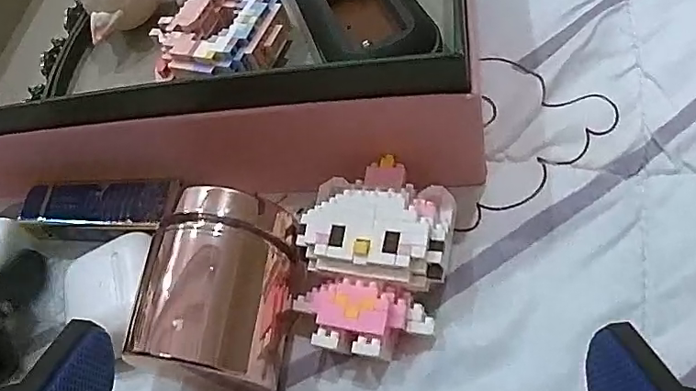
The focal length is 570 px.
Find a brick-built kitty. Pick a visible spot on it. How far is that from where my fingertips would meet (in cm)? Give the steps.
Where the fingertips would meet: at (351, 324), depth: about 12.9 cm
Brick-built kitty: at (375, 240), depth: about 15.6 cm
Forward = object depth - fingertip depth = 15.6 - 12.9 = 2.7 cm
Right of the fingertips: about 0.7 cm
Down from the fingertips: about -1.6 cm
Distance = sqrt(forward^2 + right^2 + down^2) = sqrt(2.7^2 + 0.7^2 + (-1.6)^2) = 3.2 cm
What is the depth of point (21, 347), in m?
0.175
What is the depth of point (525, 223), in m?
0.172
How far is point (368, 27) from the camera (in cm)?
21.5
